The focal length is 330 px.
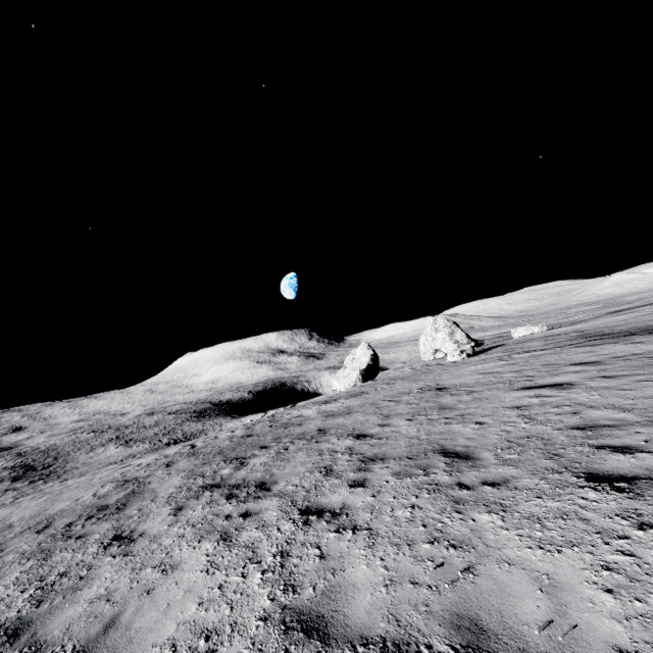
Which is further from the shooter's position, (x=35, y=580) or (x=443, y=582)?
(x=35, y=580)

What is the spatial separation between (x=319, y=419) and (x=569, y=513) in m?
10.8

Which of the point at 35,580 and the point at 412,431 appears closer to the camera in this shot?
the point at 35,580

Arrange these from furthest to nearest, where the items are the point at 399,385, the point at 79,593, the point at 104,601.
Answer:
the point at 399,385
the point at 79,593
the point at 104,601

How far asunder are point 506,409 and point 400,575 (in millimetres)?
6042

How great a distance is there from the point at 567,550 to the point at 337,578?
7.78 feet

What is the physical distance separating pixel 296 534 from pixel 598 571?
3.51 metres

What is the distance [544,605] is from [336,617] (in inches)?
71.5

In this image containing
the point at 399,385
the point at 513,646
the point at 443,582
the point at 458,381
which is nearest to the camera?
the point at 513,646

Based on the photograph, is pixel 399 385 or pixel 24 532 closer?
pixel 24 532

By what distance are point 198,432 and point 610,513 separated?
85560 mm

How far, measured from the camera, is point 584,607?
263 centimetres

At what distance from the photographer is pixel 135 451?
69.2 metres

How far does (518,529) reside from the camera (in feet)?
12.1

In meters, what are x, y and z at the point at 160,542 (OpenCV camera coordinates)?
(-2.91, 3.79, 5.73)

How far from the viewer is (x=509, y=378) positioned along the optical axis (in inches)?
478

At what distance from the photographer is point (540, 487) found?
171 inches

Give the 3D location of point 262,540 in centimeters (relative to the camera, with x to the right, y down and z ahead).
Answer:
(-95, 318, 485)

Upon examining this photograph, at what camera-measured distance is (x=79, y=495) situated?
36.8ft

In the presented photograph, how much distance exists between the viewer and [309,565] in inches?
156

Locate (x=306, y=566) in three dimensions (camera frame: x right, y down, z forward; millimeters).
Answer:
(-241, 2915, 3961)

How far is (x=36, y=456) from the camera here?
79.2m

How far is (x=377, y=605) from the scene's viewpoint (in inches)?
123
